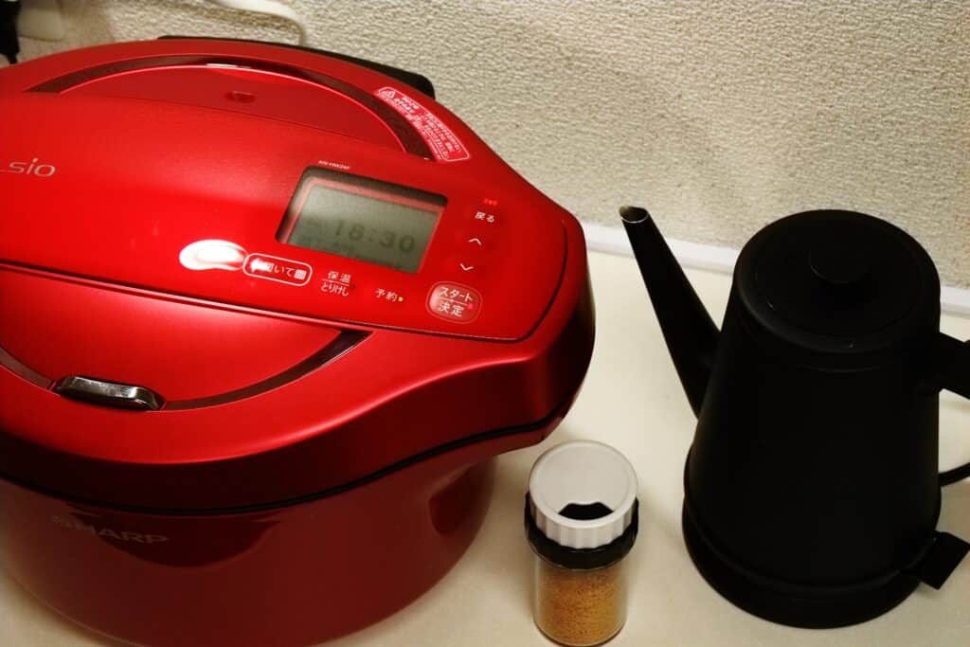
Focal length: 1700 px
The span of the kettle gooseneck spout from edge to edge is 2.2 cm.
The shaker cap has a width of 5.3 cm.
From one end to the other, the cooker lid handle at 109,393 is roughly 5.1 cm.
Along its longest axis, the digital time display measures 7.1 cm.
